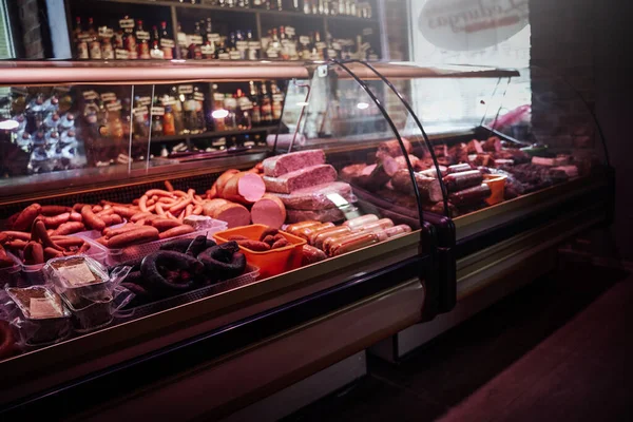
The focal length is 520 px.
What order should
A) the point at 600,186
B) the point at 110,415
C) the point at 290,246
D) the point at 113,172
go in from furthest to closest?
1. the point at 600,186
2. the point at 113,172
3. the point at 290,246
4. the point at 110,415

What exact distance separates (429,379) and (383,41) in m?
5.49

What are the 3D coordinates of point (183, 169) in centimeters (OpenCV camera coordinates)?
(-77, -24, 304)

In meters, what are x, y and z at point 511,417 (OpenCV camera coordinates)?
(0.96, 1.02, 2.58)

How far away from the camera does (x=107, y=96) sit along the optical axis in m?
3.59

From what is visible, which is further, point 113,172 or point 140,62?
point 113,172

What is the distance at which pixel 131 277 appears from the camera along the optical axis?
189 cm

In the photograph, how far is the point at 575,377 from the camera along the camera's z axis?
2916mm

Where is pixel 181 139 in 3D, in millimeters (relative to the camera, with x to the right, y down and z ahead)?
(-1386, -734, 5406)

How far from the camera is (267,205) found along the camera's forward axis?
2.75 metres

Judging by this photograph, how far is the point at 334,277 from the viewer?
91.3 inches

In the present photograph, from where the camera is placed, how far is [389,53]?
7406 millimetres

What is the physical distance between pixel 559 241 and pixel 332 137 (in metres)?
1.77

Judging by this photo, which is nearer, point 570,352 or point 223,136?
point 570,352

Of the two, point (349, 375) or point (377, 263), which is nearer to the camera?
point (377, 263)

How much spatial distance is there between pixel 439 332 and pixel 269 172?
1.53 meters

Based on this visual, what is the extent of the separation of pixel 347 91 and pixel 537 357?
6.84 ft

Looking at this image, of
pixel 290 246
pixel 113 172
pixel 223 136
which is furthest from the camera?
pixel 223 136

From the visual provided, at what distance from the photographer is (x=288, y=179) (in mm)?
2852

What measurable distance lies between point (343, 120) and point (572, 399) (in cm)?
225

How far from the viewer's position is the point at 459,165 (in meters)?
3.44

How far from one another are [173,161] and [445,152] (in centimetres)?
204

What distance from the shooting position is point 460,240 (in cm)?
286
